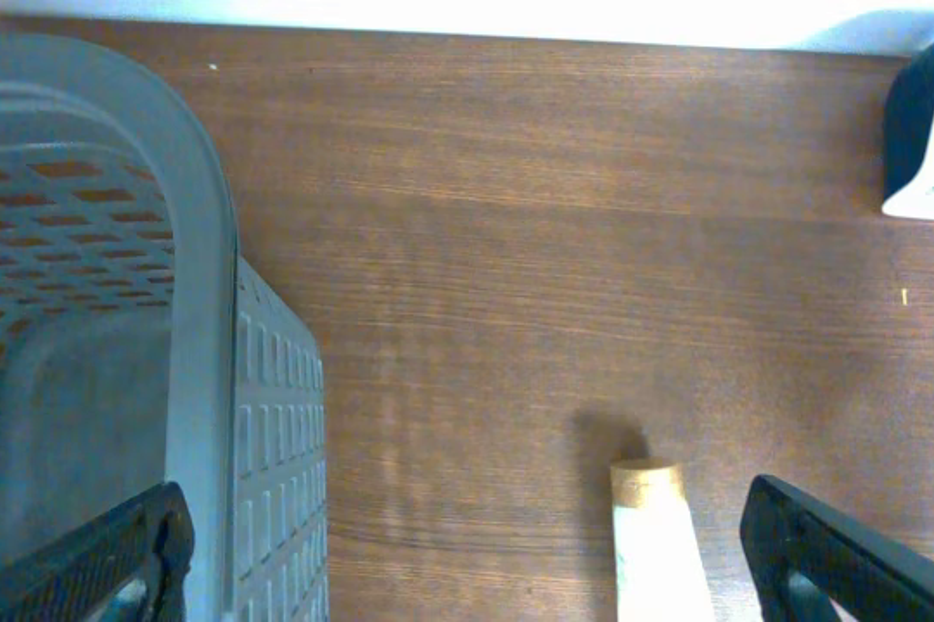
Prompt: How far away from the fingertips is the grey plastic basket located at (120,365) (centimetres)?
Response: 43.1 cm

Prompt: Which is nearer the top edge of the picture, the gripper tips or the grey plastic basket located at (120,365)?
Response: the grey plastic basket located at (120,365)

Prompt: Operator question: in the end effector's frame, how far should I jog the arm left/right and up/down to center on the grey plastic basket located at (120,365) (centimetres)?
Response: left 27.1 cm, down 15.4 cm

